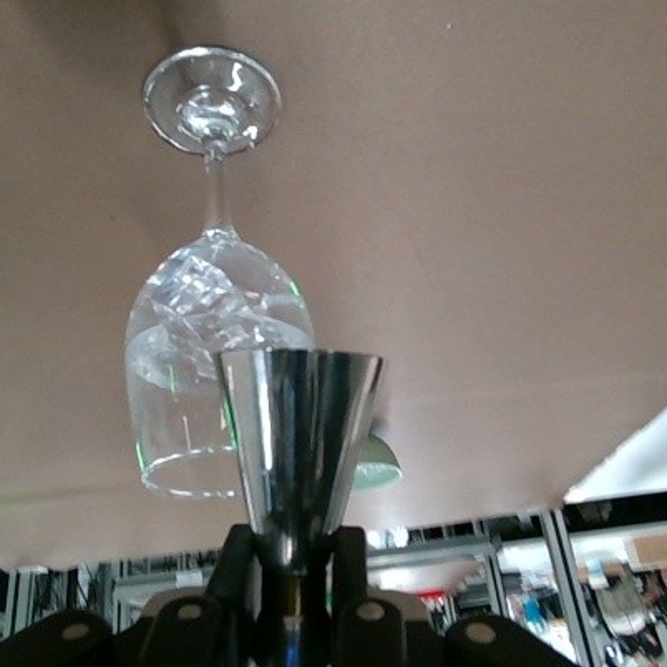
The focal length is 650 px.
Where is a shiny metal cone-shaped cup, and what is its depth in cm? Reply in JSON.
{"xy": [299, 404], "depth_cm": 13.3}
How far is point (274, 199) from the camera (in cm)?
40.3
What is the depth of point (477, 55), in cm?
32.1
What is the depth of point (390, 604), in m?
0.121
